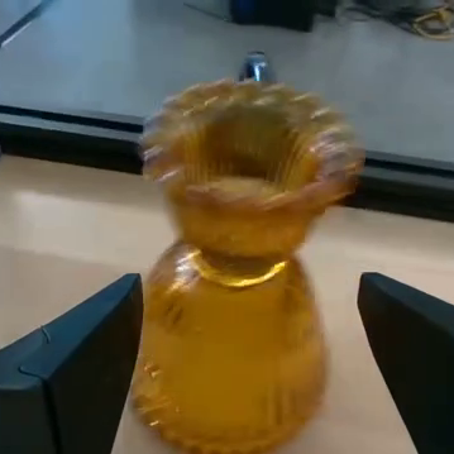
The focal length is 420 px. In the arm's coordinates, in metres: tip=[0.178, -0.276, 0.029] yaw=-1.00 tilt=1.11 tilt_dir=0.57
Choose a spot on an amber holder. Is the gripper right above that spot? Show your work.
Amber holder: pixel (237, 273)
Where the gripper would land: (264, 298)
Offset right in the image ≈ -0.008 m
Offset up in the image ≈ -0.001 m
Image right, in the arm's axes = (cos(yaw), sin(yaw)) = (cos(-1.00), sin(-1.00)) = (0.540, -0.841)
Image up, in the arm's axes = (-sin(yaw), cos(yaw)) = (0.841, 0.540)
Move = offset right · image right + offset up · image up = -0.008 · (0.540, -0.841) + (-0.001) · (0.841, 0.540) = (-0.005, 0.006) m
New position = tip + move = (0.178, -0.276) + (-0.005, 0.006) = (0.173, -0.270) m
Length of the move = √((-0.005)² + 0.006²) = 0.008 m
Lined up (within 0.02 m)? 0.008 < 0.02, so yes
